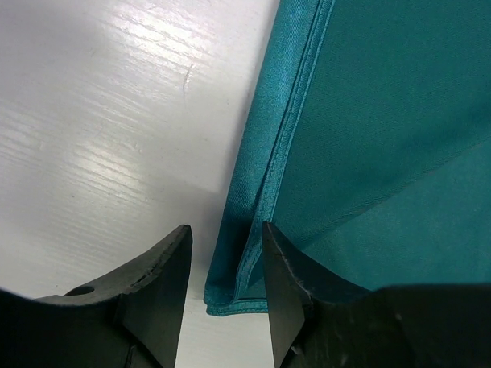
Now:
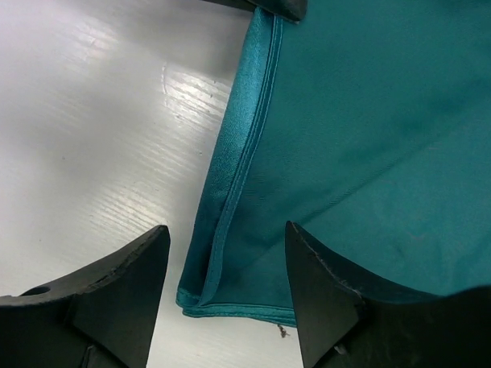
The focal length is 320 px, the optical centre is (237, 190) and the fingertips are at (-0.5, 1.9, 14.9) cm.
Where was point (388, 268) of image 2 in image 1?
[422, 264]
